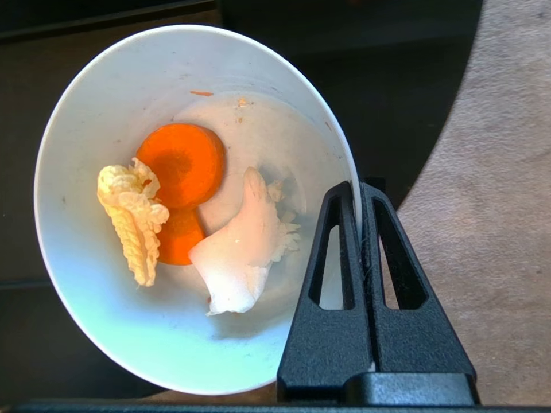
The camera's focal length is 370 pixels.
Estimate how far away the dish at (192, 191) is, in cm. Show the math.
Actual size ≈ 12.0 cm
Edges: (104, 351), (271, 51)
Size in pixels = √((271 − 104)² + (351 − 51)²) = 343 px
Depth = focal length × actual size / size in pixels = 370 × 12.0 / 343 = 12.9 cm
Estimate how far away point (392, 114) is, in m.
0.320
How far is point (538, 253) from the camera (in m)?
0.729
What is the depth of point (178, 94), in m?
0.154
